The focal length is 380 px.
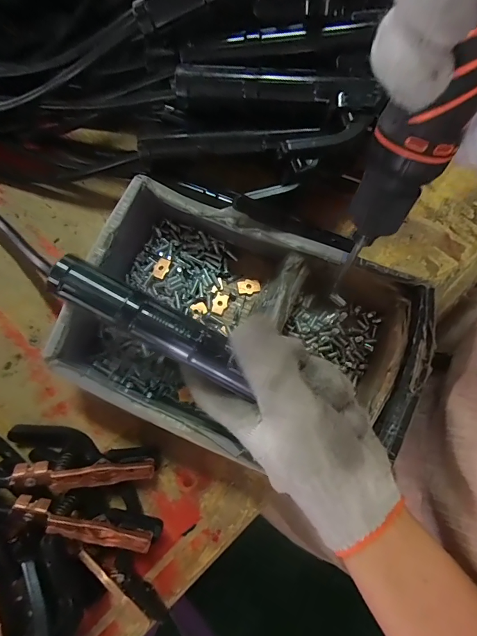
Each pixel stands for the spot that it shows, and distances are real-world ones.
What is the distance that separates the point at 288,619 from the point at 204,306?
34.69 inches

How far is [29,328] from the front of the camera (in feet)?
1.090

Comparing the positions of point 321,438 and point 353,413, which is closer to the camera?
point 321,438

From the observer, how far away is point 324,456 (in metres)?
0.202

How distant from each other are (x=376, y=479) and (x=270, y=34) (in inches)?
12.42

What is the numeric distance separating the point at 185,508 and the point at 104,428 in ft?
0.303

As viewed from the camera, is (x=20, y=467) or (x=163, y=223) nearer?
(x=20, y=467)

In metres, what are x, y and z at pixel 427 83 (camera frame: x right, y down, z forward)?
(0.072, -0.088, 0.142)

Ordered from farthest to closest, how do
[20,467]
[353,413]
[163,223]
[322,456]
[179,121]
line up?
[163,223], [179,121], [20,467], [353,413], [322,456]

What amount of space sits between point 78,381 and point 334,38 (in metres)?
0.308

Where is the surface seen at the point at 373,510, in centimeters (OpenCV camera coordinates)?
(7.4, 10.5, 20.5)

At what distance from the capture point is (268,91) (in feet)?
0.918

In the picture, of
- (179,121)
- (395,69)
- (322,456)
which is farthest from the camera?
(179,121)

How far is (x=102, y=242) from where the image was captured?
0.931 ft

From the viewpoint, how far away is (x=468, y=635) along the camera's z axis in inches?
7.71

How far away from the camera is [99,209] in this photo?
36.2cm

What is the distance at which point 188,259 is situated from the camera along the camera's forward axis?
13.41 inches

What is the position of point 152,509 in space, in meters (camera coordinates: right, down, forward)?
(-0.068, 0.150, 0.295)

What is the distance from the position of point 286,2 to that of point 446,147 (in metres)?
0.195

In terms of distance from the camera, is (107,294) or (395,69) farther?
(107,294)

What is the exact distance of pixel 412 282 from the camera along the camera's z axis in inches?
11.14

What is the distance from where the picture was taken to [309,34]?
11.04 inches

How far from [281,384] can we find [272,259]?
171 millimetres
